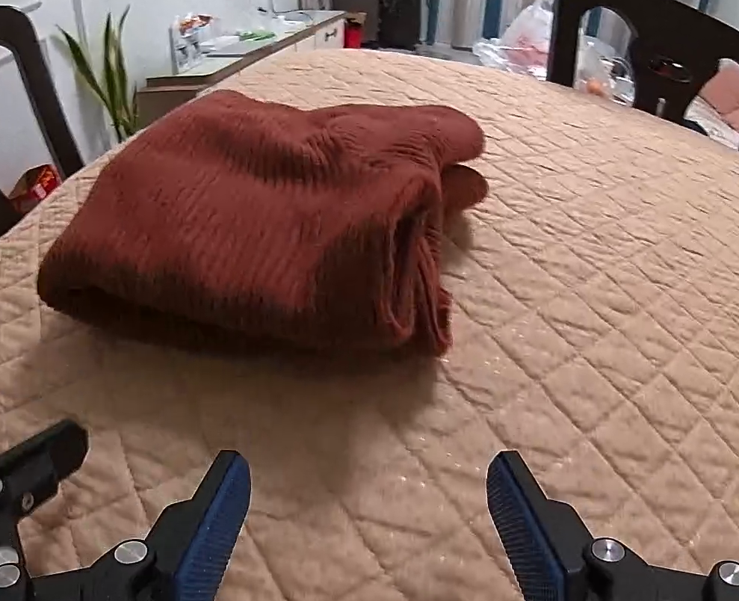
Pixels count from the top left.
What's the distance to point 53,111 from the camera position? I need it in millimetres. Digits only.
485
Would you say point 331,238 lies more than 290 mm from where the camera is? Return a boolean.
false
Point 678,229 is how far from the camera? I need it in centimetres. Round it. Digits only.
27
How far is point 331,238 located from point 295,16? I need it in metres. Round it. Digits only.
2.76
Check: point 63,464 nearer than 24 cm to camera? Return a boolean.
true
